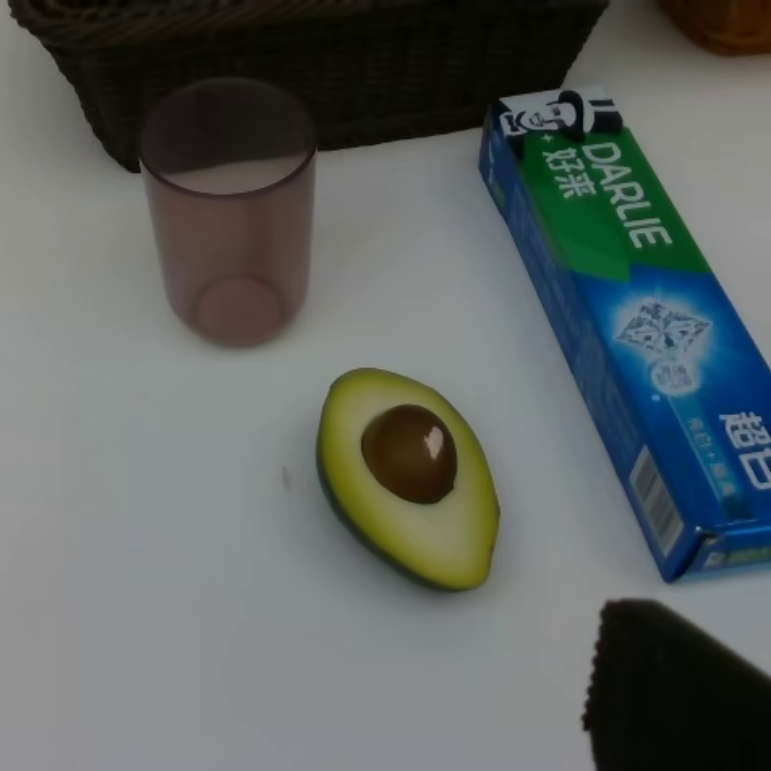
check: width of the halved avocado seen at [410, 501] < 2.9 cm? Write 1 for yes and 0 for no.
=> 0
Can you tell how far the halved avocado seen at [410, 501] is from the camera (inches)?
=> 13.7 in
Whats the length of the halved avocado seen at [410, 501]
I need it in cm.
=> 8.7 cm
